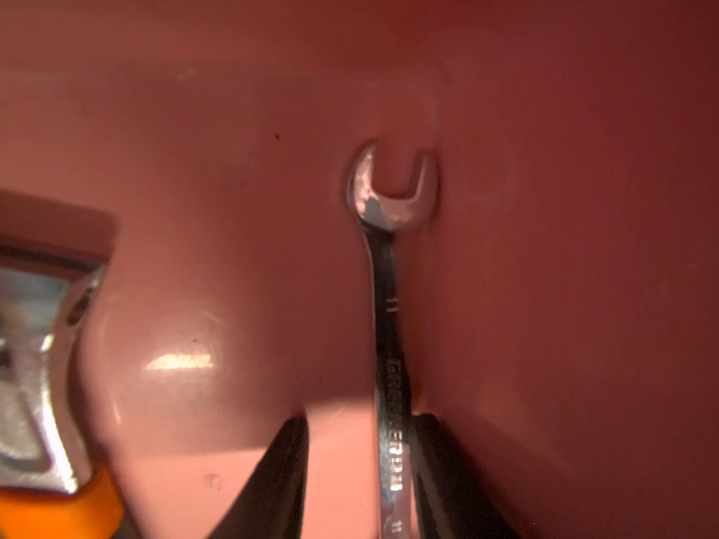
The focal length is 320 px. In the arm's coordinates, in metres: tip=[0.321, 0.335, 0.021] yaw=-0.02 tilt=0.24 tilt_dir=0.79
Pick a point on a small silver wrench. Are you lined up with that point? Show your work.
Small silver wrench: at (390, 335)
Spot straight below the gripper: (365, 451)
Gap right in the picture ≈ 0.005 m
Gap up in the picture ≈ 0.036 m
Picture right, in the arm's axes = (cos(yaw), sin(yaw)) = (cos(-0.02), sin(-0.02)) = (1.000, -0.020)
Picture up, in the arm's axes = (-sin(yaw), cos(yaw)) = (0.020, 1.000)
Move = gap right * picture right + gap up * picture up = 0.005 * (1.000, -0.020) + 0.036 * (0.020, 1.000) = (0.006, 0.036) m
Target = tip + move = (0.321, 0.335) + (0.006, 0.036) = (0.327, 0.371) m
Length of the move = sqrt(0.006^2 + 0.036^2) = 0.036 m
Lined up (within 0.02 m)? 0.036 >= 0.02, so no
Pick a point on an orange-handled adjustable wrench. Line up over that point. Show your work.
Orange-handled adjustable wrench: at (0, 374)
Spot straight below the gripper: (365, 451)
Gap right in the picture ≈ -0.079 m
Gap up in the picture ≈ 0.038 m
Picture right, in the arm's axes = (cos(yaw), sin(yaw)) = (cos(-0.02), sin(-0.02)) = (1.000, -0.020)
Picture up, in the arm's axes = (-sin(yaw), cos(yaw)) = (0.020, 1.000)
Move = gap right * picture right + gap up * picture up = -0.079 * (1.000, -0.020) + 0.038 * (0.020, 1.000) = (-0.078, 0.040) m
Target = tip + move = (0.321, 0.335) + (-0.078, 0.040) = (0.243, 0.375) m
Length of the move = sqrt((-0.078)^2 + 0.040^2) = 0.088 m
Lined up already (within 0.02 m)? 0.088 >= 0.02, so no
